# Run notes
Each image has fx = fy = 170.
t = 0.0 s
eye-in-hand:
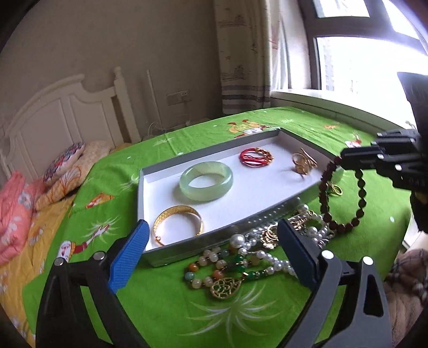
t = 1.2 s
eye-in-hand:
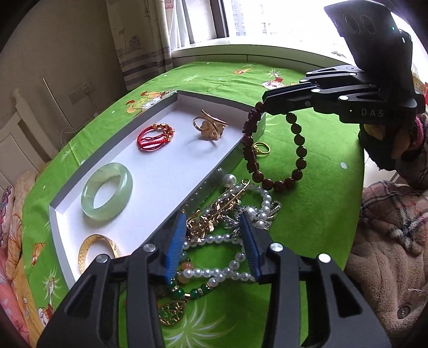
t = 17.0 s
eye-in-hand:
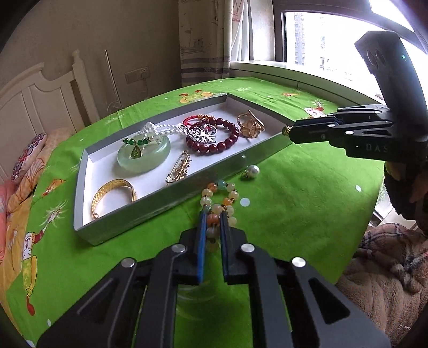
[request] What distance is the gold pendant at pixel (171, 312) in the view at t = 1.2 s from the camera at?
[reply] 3.7 inches.
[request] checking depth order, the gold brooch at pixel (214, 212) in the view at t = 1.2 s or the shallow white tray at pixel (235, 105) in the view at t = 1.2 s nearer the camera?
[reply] The gold brooch, I think.
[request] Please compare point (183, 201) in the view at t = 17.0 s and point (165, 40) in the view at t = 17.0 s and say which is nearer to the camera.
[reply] Pretty sure it's point (183, 201) in the view at t = 17.0 s.
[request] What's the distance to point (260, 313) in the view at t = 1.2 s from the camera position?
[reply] 3.6 inches, roughly.
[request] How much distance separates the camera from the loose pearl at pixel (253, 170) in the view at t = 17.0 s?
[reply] About 6.7 inches from the camera.
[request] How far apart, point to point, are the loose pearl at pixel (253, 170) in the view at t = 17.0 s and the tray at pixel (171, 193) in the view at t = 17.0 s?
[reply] Just about 3.4 inches.
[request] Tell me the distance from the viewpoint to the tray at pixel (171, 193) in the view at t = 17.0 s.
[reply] 5.6 inches or so.
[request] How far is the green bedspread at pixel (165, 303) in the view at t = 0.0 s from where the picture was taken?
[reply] That's 4.5 inches.
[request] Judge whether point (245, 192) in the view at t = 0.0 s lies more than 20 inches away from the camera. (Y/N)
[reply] N
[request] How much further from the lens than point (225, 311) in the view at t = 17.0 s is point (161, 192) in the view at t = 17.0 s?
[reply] 1.9 inches more distance.
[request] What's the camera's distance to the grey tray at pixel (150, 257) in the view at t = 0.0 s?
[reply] It's 5.1 inches away.
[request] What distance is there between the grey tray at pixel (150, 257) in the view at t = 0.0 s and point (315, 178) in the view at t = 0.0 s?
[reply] Best guess: 9.4 inches.
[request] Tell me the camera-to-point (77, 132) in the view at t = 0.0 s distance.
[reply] It's roughly 33.9 inches from the lens.
